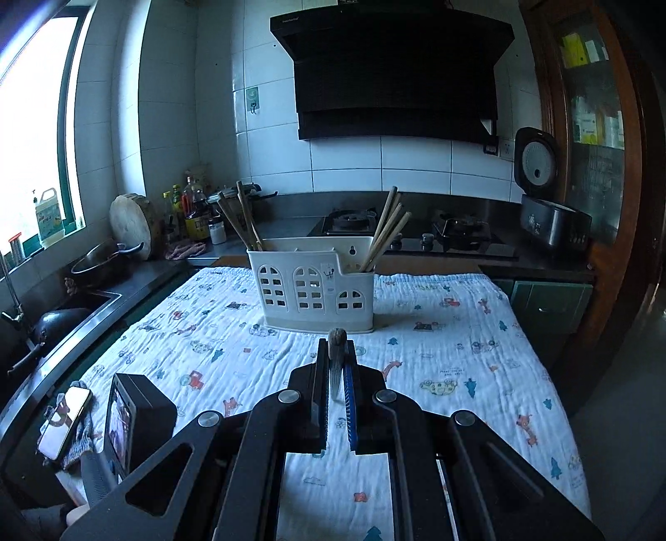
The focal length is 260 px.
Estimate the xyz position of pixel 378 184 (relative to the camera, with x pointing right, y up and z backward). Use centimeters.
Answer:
(21.8, 46.3, -112.8)

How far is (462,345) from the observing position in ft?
1.19

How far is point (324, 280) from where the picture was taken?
377mm

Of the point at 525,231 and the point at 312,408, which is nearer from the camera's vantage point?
the point at 312,408

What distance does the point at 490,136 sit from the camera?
0.84m

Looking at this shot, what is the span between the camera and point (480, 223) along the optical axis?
835mm

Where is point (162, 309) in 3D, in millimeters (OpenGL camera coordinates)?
(-408, -64, -517)

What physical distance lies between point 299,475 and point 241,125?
1.41 metres

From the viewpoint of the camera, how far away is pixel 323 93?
880mm

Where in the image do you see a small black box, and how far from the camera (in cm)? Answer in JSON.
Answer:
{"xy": [137, 412], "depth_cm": 10.6}

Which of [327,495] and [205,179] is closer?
[327,495]

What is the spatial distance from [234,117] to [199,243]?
726mm

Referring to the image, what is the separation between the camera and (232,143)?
113.8cm

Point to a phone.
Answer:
[65, 420]

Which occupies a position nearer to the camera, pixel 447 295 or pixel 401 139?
pixel 447 295

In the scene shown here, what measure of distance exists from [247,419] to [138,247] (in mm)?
952

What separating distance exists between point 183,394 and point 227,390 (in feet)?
0.23

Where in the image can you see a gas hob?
(416, 233)

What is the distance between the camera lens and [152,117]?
78.6 cm

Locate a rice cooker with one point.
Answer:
(550, 212)

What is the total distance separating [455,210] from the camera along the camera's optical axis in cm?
107.9
